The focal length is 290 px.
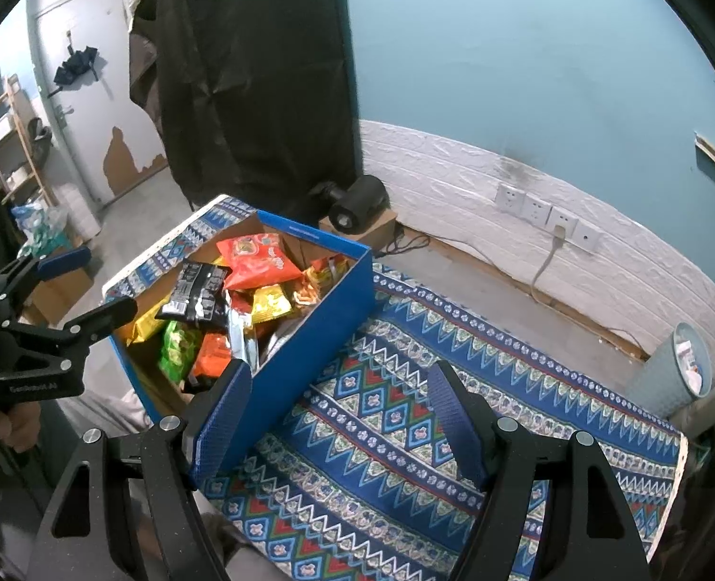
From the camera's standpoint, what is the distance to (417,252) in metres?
1.041

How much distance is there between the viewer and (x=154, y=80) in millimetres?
680

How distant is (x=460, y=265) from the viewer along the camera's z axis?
38.78 inches

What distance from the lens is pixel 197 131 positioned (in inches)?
23.36

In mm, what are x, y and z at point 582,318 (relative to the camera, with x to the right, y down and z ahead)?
(759, 93, 768)

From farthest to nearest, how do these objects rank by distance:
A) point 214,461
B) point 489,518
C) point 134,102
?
point 134,102, point 214,461, point 489,518

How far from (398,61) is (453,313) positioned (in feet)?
2.421

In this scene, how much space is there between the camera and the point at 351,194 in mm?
934

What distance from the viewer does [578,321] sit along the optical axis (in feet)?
2.557

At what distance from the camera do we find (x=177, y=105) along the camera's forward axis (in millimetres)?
545

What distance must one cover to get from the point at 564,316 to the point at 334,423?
0.880 metres

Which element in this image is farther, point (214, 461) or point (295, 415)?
point (295, 415)

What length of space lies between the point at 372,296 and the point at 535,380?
0.255m

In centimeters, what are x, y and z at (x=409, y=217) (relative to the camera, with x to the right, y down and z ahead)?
(19.5, -26.8, 104.7)

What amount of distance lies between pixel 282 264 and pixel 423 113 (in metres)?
0.700

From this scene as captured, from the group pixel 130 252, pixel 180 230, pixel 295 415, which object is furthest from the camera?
pixel 130 252

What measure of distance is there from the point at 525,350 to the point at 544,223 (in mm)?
548

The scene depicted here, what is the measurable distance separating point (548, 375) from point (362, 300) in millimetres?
276

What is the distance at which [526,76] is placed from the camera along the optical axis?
47.3 centimetres

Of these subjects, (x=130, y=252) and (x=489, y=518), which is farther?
(x=130, y=252)

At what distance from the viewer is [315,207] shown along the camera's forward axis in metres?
0.951

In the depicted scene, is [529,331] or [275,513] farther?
[529,331]

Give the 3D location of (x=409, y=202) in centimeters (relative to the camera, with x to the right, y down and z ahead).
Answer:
(18.7, -31.2, 100.4)
